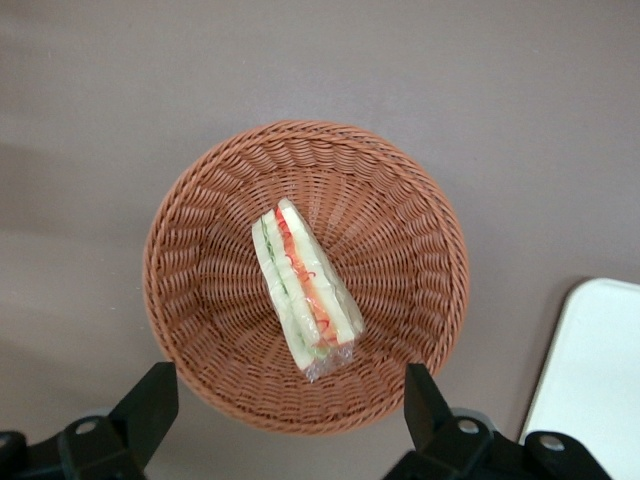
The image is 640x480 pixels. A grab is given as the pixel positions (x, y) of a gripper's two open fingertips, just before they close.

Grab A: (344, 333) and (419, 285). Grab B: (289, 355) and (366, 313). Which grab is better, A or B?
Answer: B

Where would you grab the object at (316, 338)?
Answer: [[282, 345], [357, 299]]

